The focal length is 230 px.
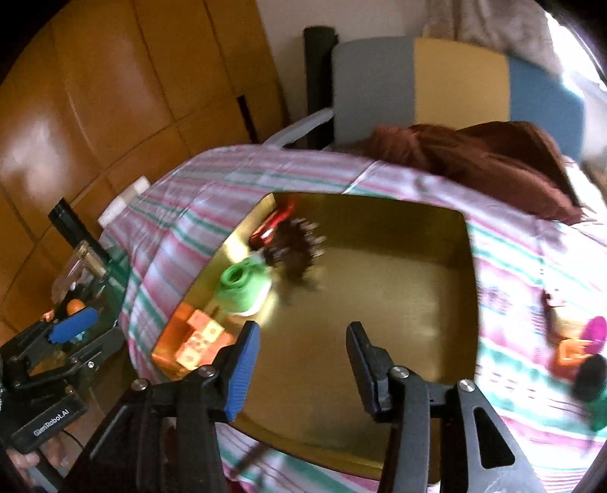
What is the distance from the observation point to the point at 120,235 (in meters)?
0.513

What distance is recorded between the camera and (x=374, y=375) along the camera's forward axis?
0.074 metres

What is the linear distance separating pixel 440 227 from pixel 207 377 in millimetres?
284

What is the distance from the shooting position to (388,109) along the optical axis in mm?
729

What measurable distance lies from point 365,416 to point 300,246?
0.586 feet

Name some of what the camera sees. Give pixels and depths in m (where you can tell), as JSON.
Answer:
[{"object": "gold tray", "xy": [417, 216], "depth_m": 0.257}, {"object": "pink-orange holed block", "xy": [199, 341], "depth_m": 0.211}, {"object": "green ring-shaped block", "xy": [241, 286]}, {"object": "dark brown gear", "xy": [296, 247], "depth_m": 0.246}]

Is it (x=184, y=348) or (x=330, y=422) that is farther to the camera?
(x=184, y=348)

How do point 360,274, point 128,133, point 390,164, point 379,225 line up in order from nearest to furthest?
1. point 360,274
2. point 379,225
3. point 390,164
4. point 128,133

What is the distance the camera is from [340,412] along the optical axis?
6.85 inches

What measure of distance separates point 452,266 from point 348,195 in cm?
15.6

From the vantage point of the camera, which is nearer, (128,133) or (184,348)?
(184,348)

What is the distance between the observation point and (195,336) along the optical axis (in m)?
0.215

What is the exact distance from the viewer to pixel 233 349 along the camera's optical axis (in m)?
0.094

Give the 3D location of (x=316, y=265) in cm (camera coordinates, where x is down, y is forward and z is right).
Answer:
(-0.1, 28.9, 1.8)

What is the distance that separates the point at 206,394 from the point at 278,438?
14.0 centimetres

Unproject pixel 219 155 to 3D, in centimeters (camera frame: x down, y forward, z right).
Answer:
(-37.5, 69.8, -28.3)

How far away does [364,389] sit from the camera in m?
0.077

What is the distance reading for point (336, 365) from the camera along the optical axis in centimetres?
20.4
